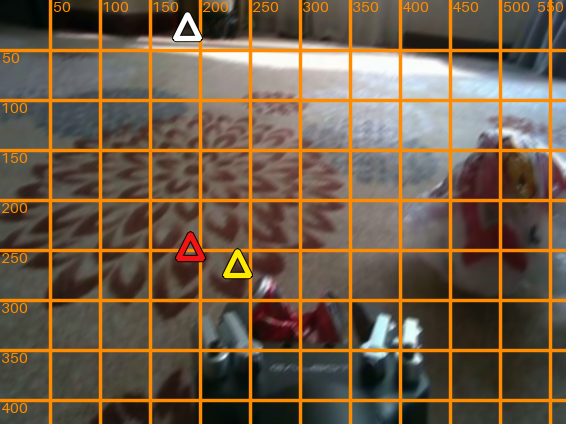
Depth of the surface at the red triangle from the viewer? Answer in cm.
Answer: 36.6 cm
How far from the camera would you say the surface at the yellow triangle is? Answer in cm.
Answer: 34.9 cm
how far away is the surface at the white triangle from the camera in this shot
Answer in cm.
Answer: 215.3 cm
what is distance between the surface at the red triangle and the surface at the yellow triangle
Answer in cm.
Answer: 6.7 cm
